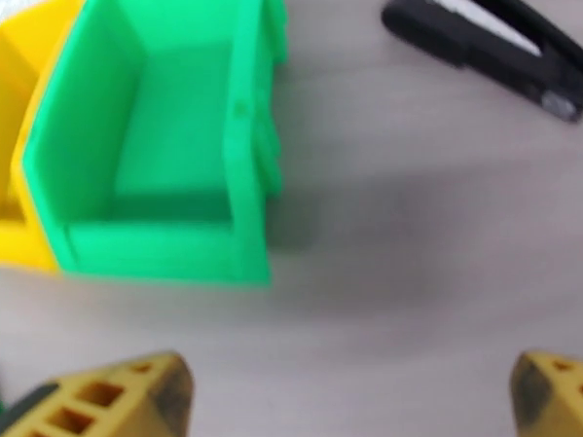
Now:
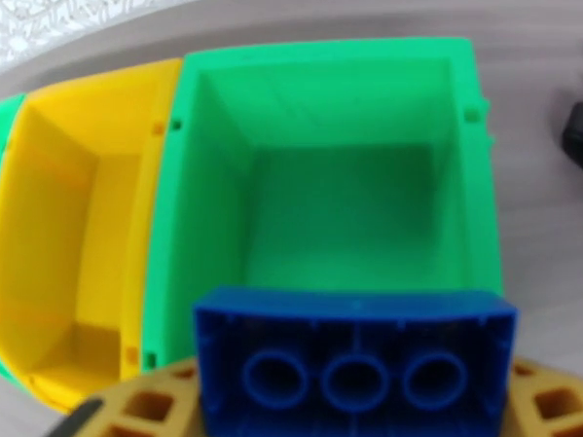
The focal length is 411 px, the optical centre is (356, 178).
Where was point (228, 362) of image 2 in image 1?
on the gripper
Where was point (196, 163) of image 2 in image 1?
[94, 30]
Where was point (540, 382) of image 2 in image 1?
on the gripper
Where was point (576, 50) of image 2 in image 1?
out of view
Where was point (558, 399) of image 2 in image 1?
on the gripper
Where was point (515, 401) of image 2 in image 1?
on the gripper
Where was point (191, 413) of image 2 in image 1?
on the gripper
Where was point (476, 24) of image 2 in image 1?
out of view
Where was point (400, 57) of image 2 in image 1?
out of view
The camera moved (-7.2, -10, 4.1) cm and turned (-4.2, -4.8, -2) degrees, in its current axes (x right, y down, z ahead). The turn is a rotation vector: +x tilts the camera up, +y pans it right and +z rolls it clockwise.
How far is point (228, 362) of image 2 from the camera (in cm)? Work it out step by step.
Match in image 1: it moves with the camera, so can't triangulate
Depth by eye ~ 7.2 cm
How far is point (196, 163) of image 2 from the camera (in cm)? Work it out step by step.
Match in image 1: (94, 30)
Lens distortion: too large to triangulate
Depth by eye ~ 15.3 cm
